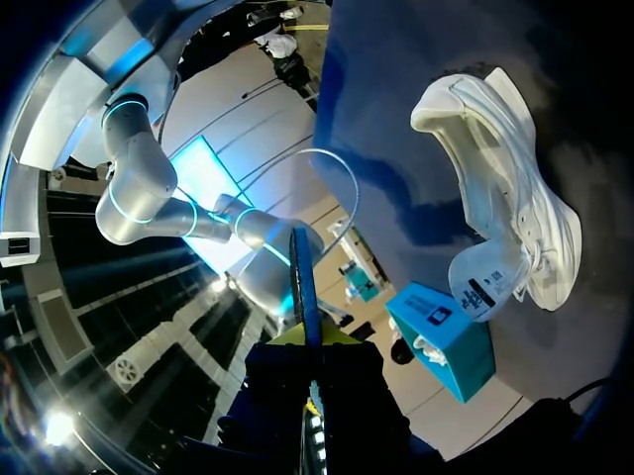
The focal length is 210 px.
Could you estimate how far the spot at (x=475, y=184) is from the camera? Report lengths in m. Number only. 0.15
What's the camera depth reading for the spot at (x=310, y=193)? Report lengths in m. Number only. 2.16
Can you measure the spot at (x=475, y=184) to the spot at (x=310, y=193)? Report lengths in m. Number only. 2.06
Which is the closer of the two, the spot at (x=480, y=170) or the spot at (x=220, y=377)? spot at (x=480, y=170)
